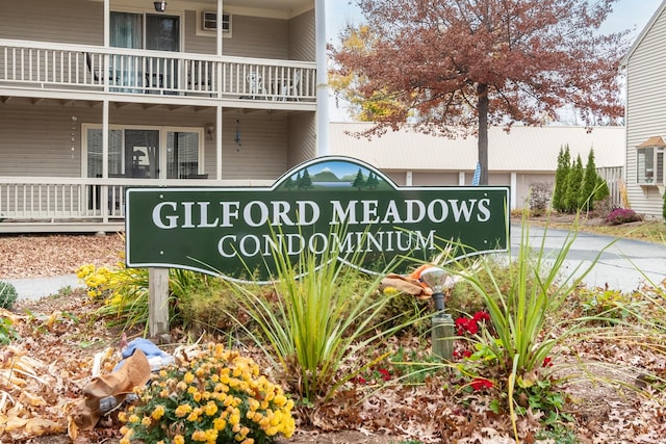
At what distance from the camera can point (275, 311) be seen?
559cm

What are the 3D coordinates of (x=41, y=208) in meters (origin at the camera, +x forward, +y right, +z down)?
(16.70, -6.61, -0.31)

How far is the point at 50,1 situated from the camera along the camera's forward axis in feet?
59.1

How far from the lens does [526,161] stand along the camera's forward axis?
37.5 metres

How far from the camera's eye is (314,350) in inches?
158

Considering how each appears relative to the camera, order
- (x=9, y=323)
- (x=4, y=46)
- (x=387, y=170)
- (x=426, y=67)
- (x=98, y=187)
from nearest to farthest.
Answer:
(x=9, y=323), (x=4, y=46), (x=98, y=187), (x=426, y=67), (x=387, y=170)

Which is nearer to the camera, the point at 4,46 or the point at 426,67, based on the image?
the point at 4,46

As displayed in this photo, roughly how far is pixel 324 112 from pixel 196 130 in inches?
145

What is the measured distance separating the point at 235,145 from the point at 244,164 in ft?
1.86

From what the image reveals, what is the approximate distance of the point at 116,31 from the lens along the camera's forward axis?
1878cm

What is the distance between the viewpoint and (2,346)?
218 inches

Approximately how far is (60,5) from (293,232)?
14501mm

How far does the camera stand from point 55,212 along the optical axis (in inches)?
637

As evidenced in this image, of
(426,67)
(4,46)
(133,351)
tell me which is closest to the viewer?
(133,351)

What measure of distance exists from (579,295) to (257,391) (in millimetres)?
4176

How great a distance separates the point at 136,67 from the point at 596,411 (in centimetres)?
1491

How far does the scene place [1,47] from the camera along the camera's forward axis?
17266 mm

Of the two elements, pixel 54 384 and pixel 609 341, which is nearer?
pixel 54 384

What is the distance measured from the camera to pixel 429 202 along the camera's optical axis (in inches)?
262

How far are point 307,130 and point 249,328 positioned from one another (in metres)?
13.6

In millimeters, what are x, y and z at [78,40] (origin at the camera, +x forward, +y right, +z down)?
(18344, -6326, -4528)

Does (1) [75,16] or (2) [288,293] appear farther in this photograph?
(1) [75,16]

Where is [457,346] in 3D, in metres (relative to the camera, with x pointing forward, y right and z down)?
(5.37, 0.90, 0.91)
